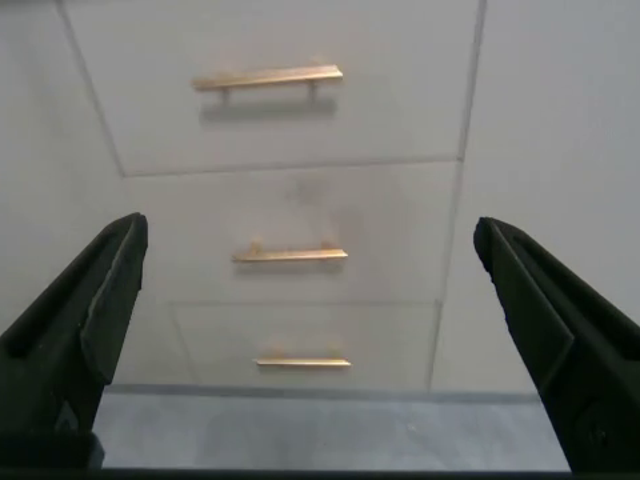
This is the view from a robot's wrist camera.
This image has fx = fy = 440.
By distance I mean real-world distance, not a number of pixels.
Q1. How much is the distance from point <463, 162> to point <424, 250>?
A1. ~13.6 cm

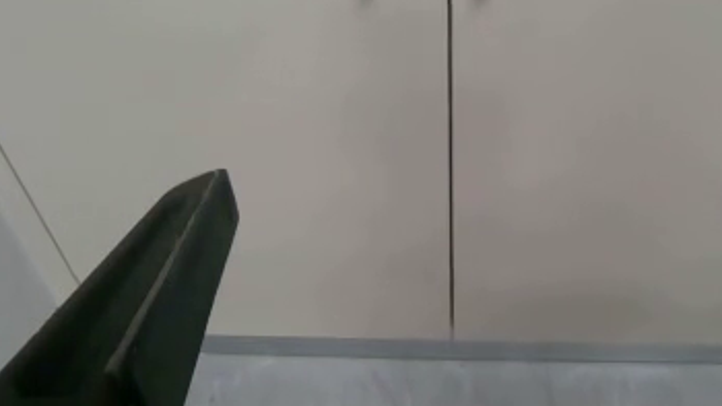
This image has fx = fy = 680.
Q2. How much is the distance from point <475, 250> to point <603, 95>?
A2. ~20.0 cm

